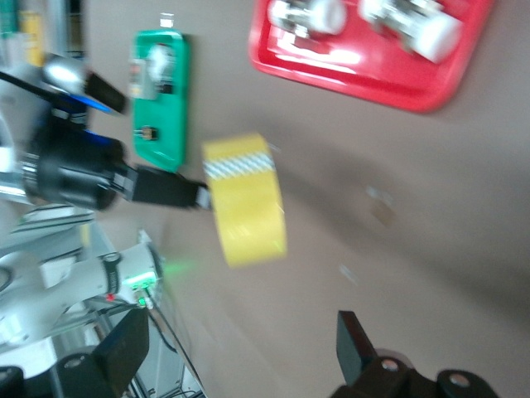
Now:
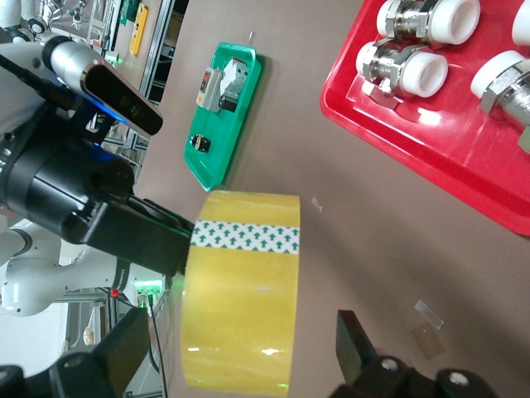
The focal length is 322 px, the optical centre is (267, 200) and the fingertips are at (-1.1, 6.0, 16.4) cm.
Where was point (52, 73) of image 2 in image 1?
[50, 85]
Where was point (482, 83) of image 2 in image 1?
[370, 12]
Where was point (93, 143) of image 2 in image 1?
[89, 132]
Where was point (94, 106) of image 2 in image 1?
[85, 105]
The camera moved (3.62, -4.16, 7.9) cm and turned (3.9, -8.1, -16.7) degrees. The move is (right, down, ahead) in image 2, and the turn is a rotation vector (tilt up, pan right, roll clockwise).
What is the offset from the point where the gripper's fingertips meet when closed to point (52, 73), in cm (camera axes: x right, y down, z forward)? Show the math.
Same point in image 1: (50, 85)
Lens distortion: small
Without the rotation = (50, 85) rotated by (-3.9, 8.1, 16.7) degrees = (149, 71)
Disparity in x = 149 - 52 = 97 px
Pixels from centre = 149 - 267 = -118 px
Depth = (focal length · move right - pixels from centre · move ahead) / disparity = (322 · 3.62 - (-118) · 7.9) / 97 = (1165.64 - (-932.2)) / 97 = 2097.84 / 97 = 21.6 cm
Right of the camera ≈ -14.6 cm
Down from the camera ≈ -8.6 cm
From the fingertips = (right, down, depth) - fingertips = (-14.6, -8.6, 21.6) - (-1.1, 6.0, 16.4) = (-13.5, -14.6, 5.2) cm
Between the fingers? no
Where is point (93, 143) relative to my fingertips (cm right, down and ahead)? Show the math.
Same point in image 1: (89, 132)
Lens distortion: small
Without the rotation = (89, 132) rotated by (-3.9, 8.1, 16.7) degrees = (168, 119)
Disparity in x = 168 - 93 = 75 px
Pixels from centre = 168 - 267 = -99 px
Depth = (focal length · move right - pixels from centre · move ahead) / disparity = (322 · 3.62 - (-99) · 7.9) / 75 = (1165.64 - (-782.1)) / 75 = 1947.74 / 75 = 26.0 cm
Right of the camera = (x - centre x) · depth / focal length = (93 - 267) · 26.0 / 322 = -14.0 cm
Down from the camera = (y - centre y) · depth / focal length = (143 - 200) · 26.0 / 322 = -4.6 cm
From the fingertips = (right, down, depth) - fingertips = (-14.0, -4.6, 26.0) - (-1.1, 6.0, 16.4) = (-12.9, -10.6, 9.6) cm
Between the fingers? no
